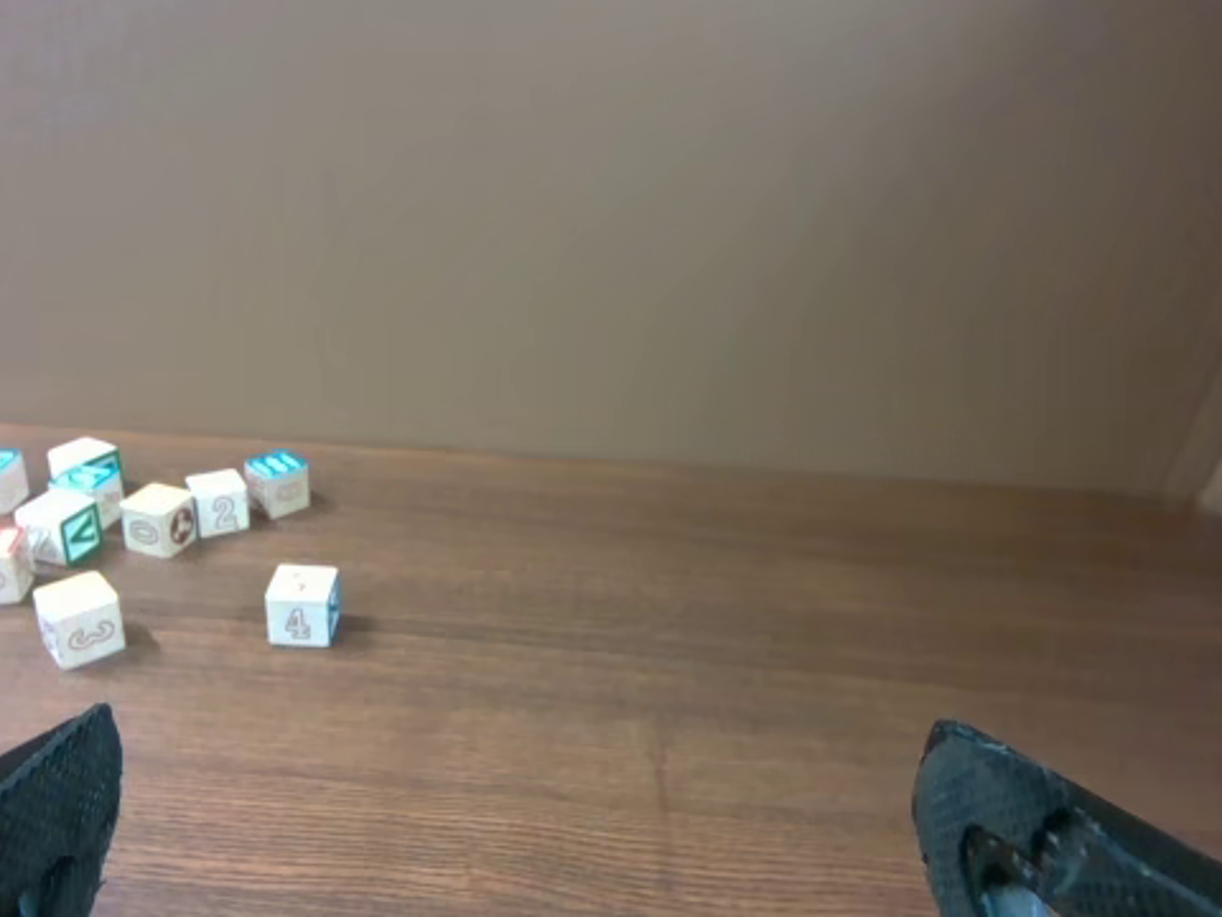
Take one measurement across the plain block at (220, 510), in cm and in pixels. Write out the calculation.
Real span ≈ 3.9 cm
Opposite edges: (214, 471), (225, 534)
Apparent span = √((225 − 214)² + (534 − 471)²) = 64 px
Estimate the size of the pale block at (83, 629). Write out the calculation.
Real span ≈ 4.1 cm
Opposite edges: (67, 578), (94, 660)
Apparent span = √((94 − 67)² + (660 − 578)²) = 86 px
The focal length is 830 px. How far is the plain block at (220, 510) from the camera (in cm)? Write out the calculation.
Distance = focal length × real span / apparent span = 830 × 3.9 / 64 = 50.6 cm
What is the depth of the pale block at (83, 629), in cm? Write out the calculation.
Distance = focal length × real span / apparent span = 830 × 4.1 / 86 = 39.6 cm
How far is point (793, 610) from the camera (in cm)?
46.9
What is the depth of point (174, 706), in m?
0.366
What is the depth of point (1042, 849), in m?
0.073
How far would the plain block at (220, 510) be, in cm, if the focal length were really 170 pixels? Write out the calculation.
Distance = focal length × real span / apparent span = 170 × 3.9 / 64 = 10.4 cm
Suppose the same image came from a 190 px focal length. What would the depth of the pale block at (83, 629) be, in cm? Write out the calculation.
Distance = focal length × real span / apparent span = 190 × 4.1 / 86 = 9.1 cm
